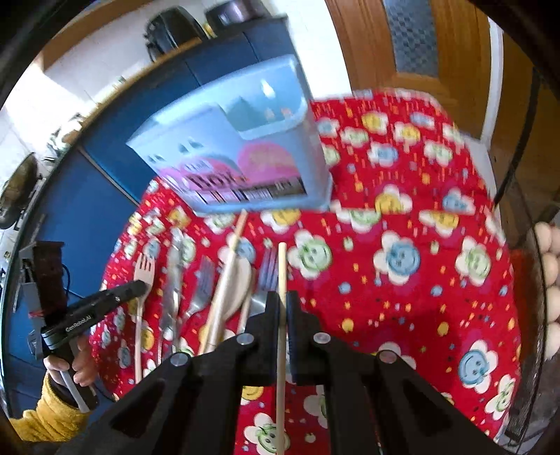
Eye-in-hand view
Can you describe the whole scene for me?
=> A table with a red floral cloth holds a pale blue container and a group of utensils, including forks and thin sticks. Black gripper jaws reach in from the bottom edge, and a hand in a mustard sleeve holds another black device at the left. Blue cabinets with a dark countertop run along the left side, and there is a wooden door at the back.
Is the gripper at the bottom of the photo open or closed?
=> It looks closed around a thin, pale stick.
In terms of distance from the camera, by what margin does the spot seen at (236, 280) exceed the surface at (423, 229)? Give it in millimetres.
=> By about 43 millimetres.
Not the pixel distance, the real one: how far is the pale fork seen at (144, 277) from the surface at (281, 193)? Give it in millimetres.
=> Around 195 millimetres.
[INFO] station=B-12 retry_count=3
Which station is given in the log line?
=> The station is B-12.
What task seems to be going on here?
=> Sorting utensils on a table.
